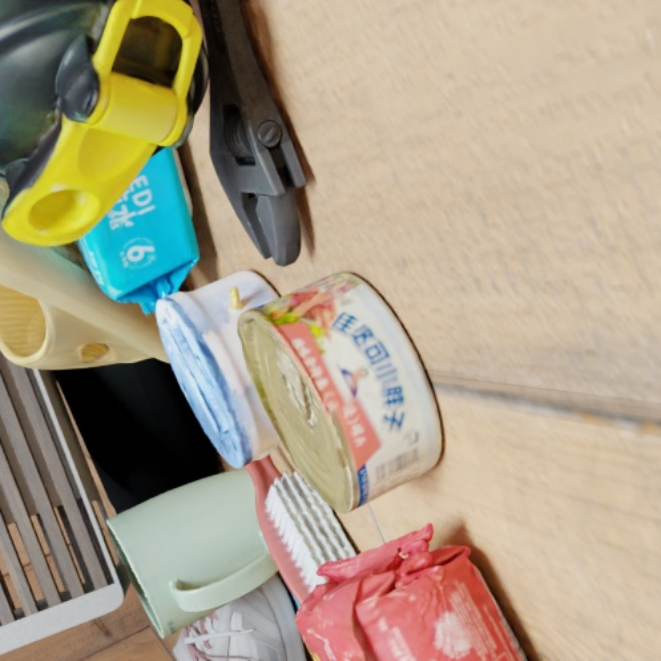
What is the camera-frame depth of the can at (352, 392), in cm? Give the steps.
Edge pixels: (301, 287), (387, 491)
True size parallel to the image plane ~ 8.4 cm
Apparent size = sqrt((387 - 301)**2 + (491 - 287)**2) = 221 px
Focal length ~ 1220 px
Distance = focal length * true size / apparent size = 1220 * 8.4 / 221 = 46.4 cm
